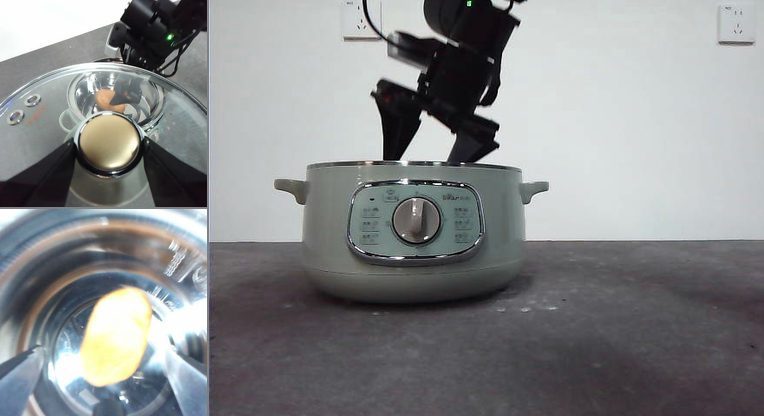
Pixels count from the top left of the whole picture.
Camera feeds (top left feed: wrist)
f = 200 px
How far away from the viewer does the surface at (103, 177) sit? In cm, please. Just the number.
11
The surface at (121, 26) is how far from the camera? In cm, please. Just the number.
32
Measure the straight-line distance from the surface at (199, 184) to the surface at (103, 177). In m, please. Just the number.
0.06
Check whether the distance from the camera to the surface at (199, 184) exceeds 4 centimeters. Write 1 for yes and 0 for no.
1
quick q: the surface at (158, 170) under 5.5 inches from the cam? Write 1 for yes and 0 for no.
1
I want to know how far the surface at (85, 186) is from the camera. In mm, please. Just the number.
128
